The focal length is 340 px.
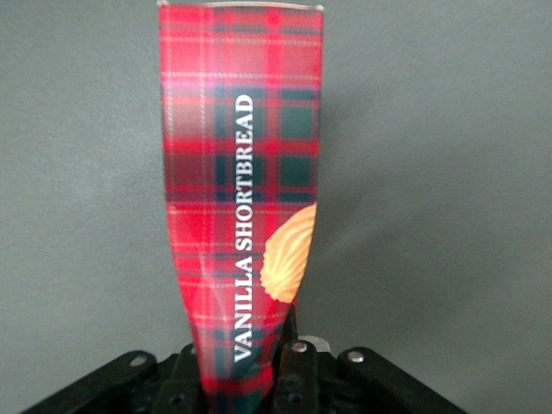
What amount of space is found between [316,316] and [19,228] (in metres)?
0.18

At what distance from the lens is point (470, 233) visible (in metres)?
0.21

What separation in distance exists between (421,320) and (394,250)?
0.05m

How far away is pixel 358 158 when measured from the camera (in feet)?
0.65

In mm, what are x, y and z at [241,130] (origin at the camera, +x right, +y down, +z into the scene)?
(-9, -20, 82)

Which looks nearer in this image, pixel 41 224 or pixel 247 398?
pixel 247 398

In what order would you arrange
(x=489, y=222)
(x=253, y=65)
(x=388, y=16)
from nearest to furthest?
(x=253, y=65) → (x=388, y=16) → (x=489, y=222)

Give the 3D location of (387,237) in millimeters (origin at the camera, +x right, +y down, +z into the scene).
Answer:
(67, 16, 206)

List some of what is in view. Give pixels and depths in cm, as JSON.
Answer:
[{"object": "box", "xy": [242, 172], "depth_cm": 8.5}]

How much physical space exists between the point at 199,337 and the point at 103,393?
0.107 feet

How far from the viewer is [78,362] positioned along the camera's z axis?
0.677 feet

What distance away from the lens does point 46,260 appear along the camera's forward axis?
0.644ft

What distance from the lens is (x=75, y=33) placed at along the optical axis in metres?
0.18

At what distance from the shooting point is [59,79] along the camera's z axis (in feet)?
0.60

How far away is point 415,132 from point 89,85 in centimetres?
18.8

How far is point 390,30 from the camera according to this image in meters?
0.19

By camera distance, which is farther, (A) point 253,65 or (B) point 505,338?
(B) point 505,338

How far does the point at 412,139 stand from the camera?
0.651 feet
